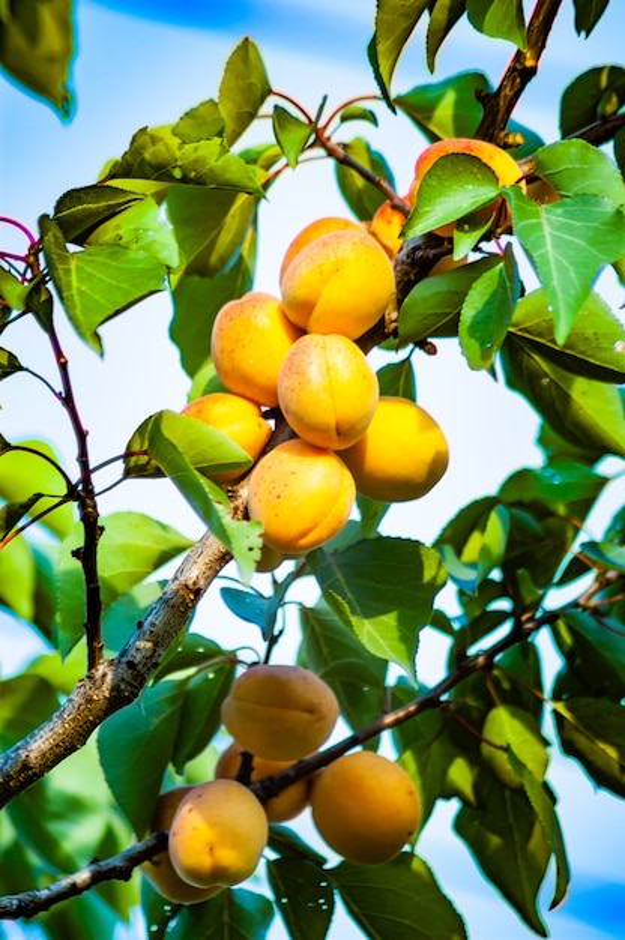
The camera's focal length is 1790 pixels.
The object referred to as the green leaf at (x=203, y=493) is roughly 0.061 m long.
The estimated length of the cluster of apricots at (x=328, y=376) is 0.170 m.
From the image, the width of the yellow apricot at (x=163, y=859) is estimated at 0.049 m.
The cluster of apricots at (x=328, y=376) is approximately 0.094 m in width.
